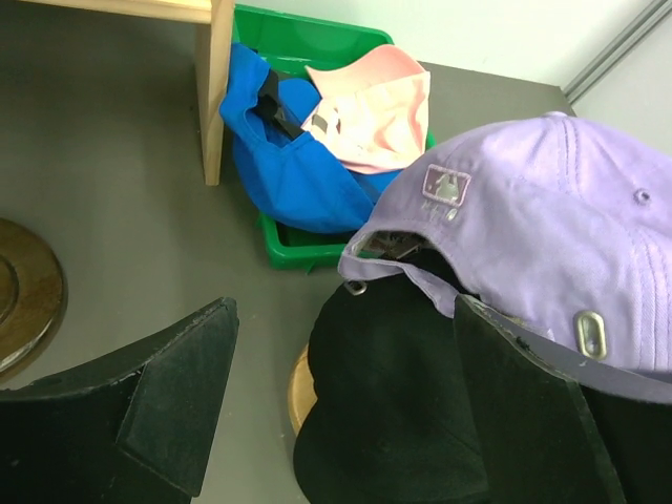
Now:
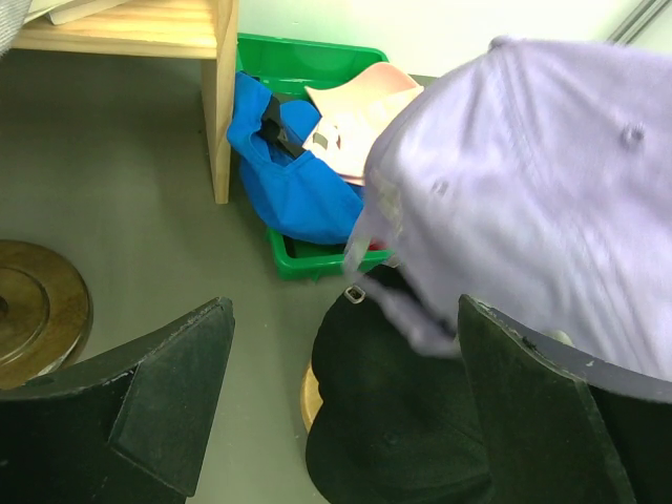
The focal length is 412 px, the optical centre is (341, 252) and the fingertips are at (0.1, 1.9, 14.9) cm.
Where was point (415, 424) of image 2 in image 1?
[411, 430]
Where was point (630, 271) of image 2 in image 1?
out of view
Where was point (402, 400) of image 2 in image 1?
[399, 403]
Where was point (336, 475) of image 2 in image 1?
[323, 478]
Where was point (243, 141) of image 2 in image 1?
[237, 117]
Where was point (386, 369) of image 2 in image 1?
[385, 367]
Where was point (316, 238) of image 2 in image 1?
[311, 227]
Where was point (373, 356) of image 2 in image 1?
[371, 353]
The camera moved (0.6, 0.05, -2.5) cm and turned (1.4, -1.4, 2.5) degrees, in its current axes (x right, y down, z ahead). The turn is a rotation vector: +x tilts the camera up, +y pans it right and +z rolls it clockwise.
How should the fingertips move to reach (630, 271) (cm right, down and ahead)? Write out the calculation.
Match in image 1: out of view, so can't triangulate
Estimated depth ≈ 15.3 cm
Right of the camera ≈ 10.9 cm
Down from the camera ≈ 0.7 cm
From the fingertips = (right, down, depth) - fingertips = (10.9, 0.7, 15.3) - (0.1, 1.9, 14.9) = (10.8, -1.2, 0.4) cm
Between the fingers? no
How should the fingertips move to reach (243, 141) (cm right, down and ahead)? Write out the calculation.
Match in image 1: (237, 117)
Lens distortion: small
Without the rotation = (237, 117) rotated by (-1.4, 1.4, -2.5) degrees = (243, 133)
Disparity in y = 133 - 141 = -8 px, too small to triangulate
Estimated depth ≈ 35.5 cm
Right of the camera = (x - centre x) · depth / focal length = (243 - 341) · 35.5 / 412 = -8.4 cm
Down from the camera = (y - centre y) · depth / focal length = (141 - 252) · 35.5 / 412 = -9.6 cm
From the fingertips = (right, down, depth) - fingertips = (-8.4, -9.6, 35.5) - (0.1, 1.9, 14.9) = (-8.5, -11.5, 20.6) cm
Between the fingers? no
